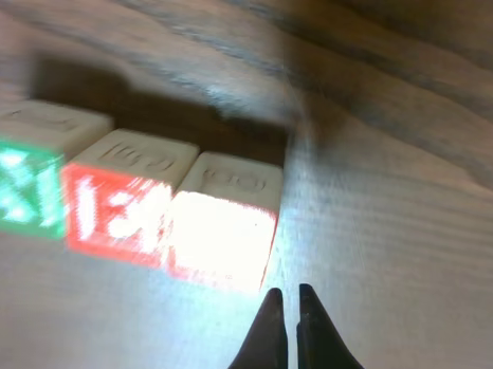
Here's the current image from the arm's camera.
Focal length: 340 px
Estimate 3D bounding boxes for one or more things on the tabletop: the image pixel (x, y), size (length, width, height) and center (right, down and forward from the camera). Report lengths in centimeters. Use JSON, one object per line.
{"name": "white toy block", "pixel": [225, 208], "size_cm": [3.1, 2.9, 3.2], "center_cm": [-0.5, 0.9, 11.4]}

